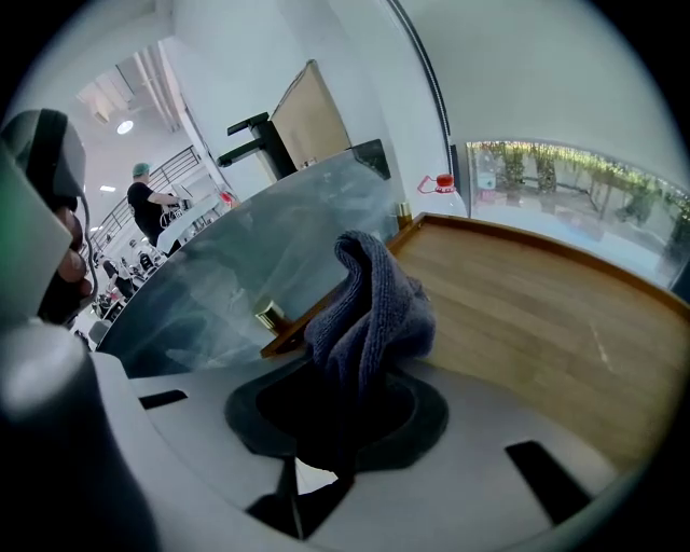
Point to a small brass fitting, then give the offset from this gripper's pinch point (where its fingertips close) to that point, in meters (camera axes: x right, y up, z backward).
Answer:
[267,316], offset (-0.063, 0.012, -0.032)

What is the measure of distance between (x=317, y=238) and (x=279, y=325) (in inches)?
4.13

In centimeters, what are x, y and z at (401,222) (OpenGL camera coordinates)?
(9.0, 7.7, -24.2)

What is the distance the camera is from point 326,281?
21.3cm

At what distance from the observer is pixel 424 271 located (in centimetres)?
17.6

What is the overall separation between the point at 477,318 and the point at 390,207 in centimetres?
20.0

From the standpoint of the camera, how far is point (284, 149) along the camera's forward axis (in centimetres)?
32.2

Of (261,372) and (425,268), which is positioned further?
(425,268)

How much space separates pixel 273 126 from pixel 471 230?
1.495ft

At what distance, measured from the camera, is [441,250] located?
0.19 metres

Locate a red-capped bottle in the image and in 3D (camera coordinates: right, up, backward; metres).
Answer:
[442, 182], at (0.192, 0.173, -0.266)

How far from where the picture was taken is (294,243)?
0.573ft

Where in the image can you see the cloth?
[371, 314]

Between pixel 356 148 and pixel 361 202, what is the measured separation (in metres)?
0.07

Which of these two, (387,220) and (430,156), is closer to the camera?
(387,220)

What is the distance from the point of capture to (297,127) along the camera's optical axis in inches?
12.54

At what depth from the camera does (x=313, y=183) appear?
0.17 m

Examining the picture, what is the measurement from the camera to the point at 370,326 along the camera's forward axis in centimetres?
7.9

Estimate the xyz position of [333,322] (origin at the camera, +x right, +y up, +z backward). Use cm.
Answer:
(-0.6, -2.8, -8.7)

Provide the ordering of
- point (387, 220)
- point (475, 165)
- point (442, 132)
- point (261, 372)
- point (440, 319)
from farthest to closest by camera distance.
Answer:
point (475, 165)
point (442, 132)
point (387, 220)
point (440, 319)
point (261, 372)
